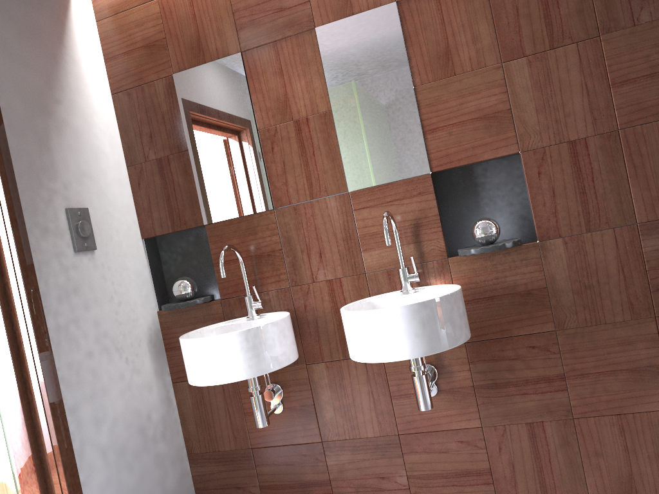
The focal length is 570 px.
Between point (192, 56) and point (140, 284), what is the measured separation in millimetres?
965

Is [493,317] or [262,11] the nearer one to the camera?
[493,317]

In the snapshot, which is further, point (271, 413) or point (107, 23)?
point (107, 23)

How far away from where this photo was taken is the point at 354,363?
222 centimetres

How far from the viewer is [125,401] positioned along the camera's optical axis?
2.18m

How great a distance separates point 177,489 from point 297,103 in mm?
1653

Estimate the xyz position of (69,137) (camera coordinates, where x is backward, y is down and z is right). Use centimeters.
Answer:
(-216, -42, -98)

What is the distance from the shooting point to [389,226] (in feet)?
7.03

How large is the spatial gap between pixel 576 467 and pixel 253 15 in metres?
2.07

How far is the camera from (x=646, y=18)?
1.84 meters

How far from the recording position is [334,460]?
89.7 inches

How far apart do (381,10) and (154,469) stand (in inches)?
77.4

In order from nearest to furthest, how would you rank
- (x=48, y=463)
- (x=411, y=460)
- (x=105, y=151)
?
(x=48, y=463) → (x=411, y=460) → (x=105, y=151)

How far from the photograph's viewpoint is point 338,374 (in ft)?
7.37

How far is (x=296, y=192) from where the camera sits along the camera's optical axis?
2.24 meters

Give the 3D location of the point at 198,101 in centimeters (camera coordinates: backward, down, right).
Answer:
(-233, -59, -53)

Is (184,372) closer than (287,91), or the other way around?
(287,91)

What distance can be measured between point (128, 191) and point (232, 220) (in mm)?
493

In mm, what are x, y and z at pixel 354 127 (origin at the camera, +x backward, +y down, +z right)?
(-2150, -452, 96)

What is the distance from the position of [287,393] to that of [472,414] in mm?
728

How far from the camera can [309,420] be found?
90.3 inches

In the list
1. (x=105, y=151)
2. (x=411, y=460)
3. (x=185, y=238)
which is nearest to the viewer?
(x=411, y=460)

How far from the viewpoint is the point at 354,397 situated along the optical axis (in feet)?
7.33
